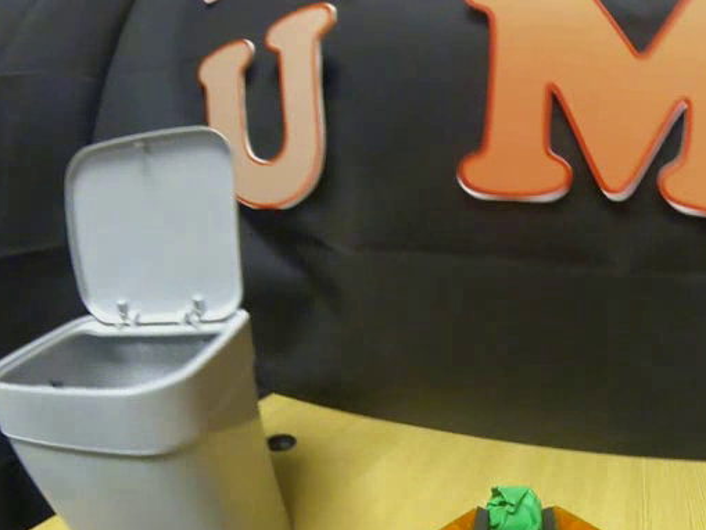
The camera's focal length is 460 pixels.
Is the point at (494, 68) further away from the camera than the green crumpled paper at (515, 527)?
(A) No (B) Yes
B

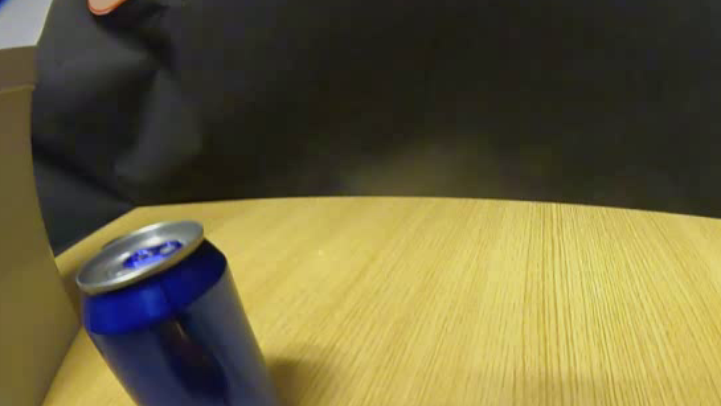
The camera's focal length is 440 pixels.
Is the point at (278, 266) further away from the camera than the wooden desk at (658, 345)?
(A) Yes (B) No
A

